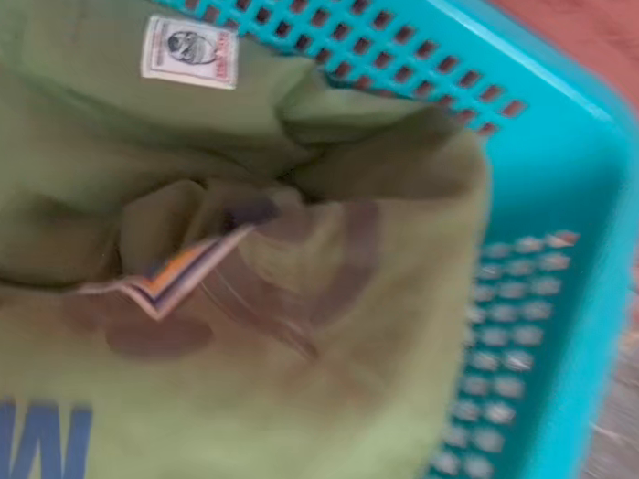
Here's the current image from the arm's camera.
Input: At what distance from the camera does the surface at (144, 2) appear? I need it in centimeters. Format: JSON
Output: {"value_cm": 29.3}
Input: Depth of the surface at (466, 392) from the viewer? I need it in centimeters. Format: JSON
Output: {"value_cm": 27.2}
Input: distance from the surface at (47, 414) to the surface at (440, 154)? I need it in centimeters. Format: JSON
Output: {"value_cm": 18.3}
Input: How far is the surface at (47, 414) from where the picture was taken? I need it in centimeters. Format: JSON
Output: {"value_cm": 14.3}
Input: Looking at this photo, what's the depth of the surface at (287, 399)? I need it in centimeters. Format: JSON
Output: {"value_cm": 18.3}
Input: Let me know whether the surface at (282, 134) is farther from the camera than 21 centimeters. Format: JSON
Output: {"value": true}
